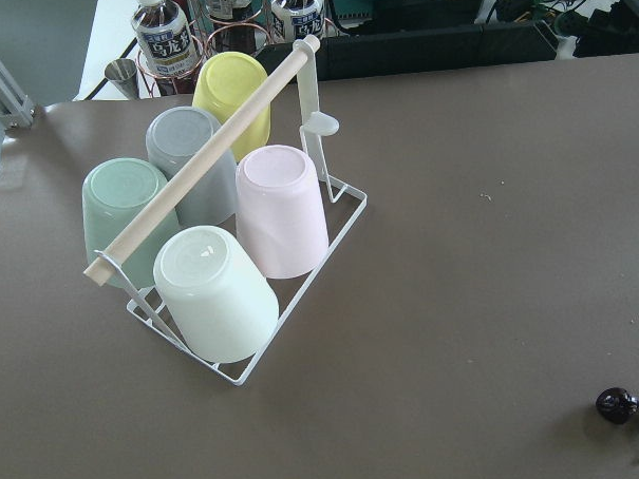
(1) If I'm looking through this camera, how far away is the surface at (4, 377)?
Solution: It's 0.440 m away.
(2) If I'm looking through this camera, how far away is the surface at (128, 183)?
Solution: It's 0.343 m away.
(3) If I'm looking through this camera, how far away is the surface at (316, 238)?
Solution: It's 0.372 m away.
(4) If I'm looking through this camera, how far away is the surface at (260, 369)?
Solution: It's 0.436 m away.
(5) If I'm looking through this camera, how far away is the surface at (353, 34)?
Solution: It's 0.759 m away.
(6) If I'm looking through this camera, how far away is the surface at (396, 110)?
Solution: It's 0.584 m away.
